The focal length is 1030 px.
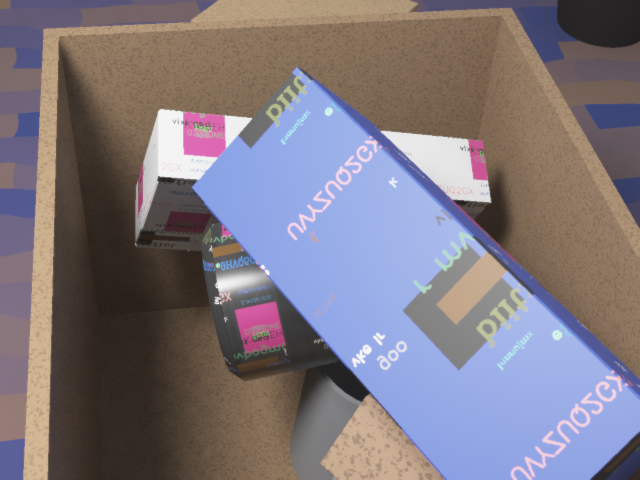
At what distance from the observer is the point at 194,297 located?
0.694 meters

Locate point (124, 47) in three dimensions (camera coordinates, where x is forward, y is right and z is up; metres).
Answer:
(0.554, -0.105, 0.104)

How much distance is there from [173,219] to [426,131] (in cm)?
17.3

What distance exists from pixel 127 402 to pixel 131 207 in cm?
12.1

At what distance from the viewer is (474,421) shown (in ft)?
1.190

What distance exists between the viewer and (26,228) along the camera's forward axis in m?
0.753

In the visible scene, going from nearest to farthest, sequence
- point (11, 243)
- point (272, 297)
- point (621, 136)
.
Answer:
point (272, 297)
point (11, 243)
point (621, 136)

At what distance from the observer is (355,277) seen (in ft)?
1.292

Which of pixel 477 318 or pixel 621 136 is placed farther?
pixel 621 136

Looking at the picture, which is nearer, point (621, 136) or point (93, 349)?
point (93, 349)

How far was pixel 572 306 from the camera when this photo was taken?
514 mm

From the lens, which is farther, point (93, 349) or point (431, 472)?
point (93, 349)

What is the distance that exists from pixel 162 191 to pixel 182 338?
0.609ft

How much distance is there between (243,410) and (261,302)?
0.568ft

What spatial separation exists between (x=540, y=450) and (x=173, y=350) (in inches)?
14.31

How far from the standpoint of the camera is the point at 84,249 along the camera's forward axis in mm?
607

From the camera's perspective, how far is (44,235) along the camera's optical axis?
43.1cm

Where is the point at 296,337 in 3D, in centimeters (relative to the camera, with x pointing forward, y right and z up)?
(49.1, -1.1, -4.7)

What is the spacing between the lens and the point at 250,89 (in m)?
0.586

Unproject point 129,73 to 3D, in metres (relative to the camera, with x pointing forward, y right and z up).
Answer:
(0.565, -0.105, 0.091)

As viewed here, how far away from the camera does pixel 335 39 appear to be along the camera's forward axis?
573 mm

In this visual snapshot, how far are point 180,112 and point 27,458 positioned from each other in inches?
8.69

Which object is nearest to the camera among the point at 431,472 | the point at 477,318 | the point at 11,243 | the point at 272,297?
the point at 477,318
